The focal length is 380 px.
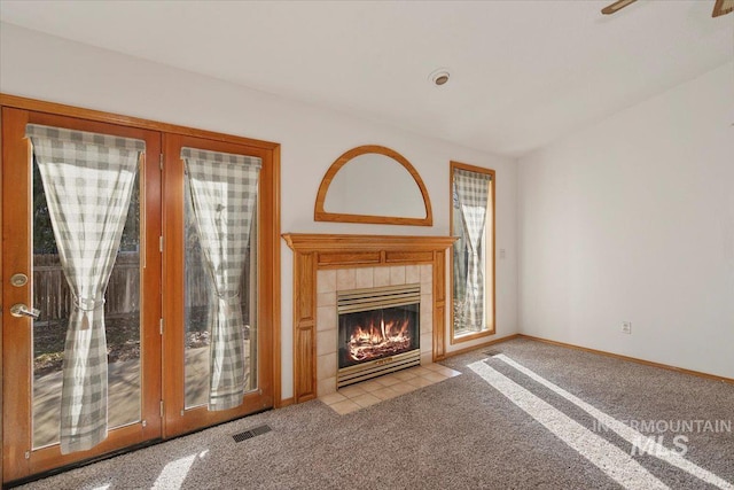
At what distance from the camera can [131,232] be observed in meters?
2.41

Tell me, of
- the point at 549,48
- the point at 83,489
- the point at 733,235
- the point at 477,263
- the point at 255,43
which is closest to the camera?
the point at 83,489

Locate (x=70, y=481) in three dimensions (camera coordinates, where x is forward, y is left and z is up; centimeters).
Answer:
(208, 163, -130)

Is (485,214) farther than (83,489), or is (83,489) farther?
(485,214)

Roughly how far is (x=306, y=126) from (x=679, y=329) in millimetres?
4163

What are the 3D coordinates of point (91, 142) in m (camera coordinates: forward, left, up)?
(2.23, 1.63, 0.60)

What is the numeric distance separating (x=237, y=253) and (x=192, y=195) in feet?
1.66

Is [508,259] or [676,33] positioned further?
[508,259]

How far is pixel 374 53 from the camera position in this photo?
2.67m

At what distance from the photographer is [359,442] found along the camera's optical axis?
8.02 ft

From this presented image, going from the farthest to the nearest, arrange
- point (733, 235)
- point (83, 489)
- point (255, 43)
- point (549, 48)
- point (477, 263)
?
point (477, 263) → point (733, 235) → point (549, 48) → point (255, 43) → point (83, 489)

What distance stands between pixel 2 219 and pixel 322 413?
2.31m

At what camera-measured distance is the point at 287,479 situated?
208 centimetres

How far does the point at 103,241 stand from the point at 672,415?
4105 millimetres

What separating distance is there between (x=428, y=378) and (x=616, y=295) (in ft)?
8.03

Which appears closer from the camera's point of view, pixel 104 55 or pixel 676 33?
pixel 104 55

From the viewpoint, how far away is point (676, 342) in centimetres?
384

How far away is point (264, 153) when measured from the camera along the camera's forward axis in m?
2.96

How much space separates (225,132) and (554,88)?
2.94 m

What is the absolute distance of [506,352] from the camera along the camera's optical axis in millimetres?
4430

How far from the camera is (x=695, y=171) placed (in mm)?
3717

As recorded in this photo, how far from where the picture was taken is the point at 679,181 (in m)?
3.82

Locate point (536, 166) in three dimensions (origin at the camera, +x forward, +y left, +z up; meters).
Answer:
(5.05, -2.27, 1.04)
